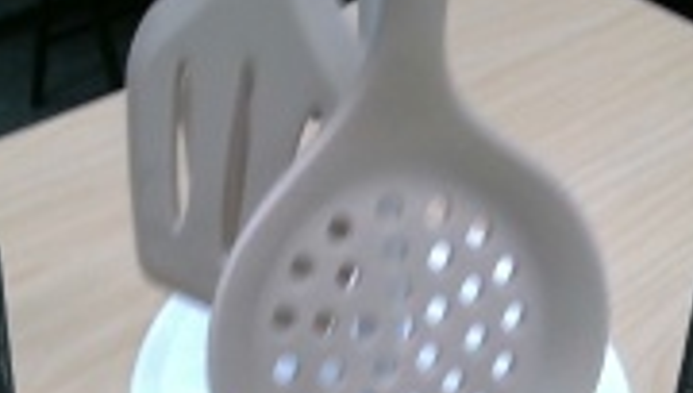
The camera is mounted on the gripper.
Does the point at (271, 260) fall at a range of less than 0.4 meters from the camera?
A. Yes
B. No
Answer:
A. Yes
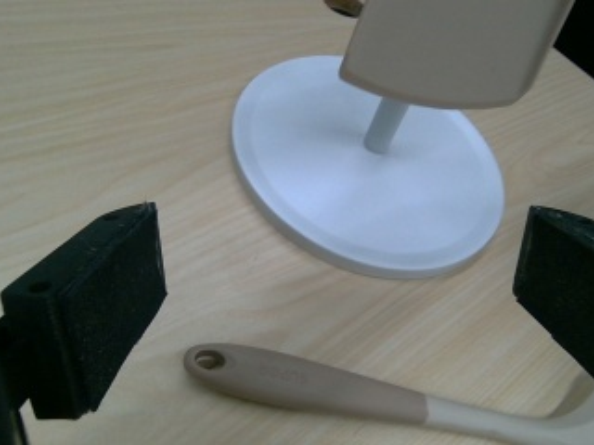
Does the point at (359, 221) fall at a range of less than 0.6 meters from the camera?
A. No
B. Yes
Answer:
B. Yes
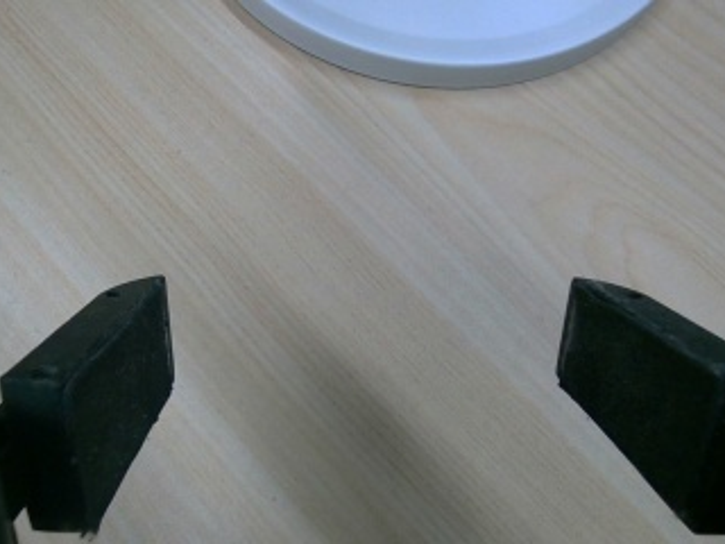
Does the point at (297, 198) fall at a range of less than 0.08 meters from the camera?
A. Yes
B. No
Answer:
B. No
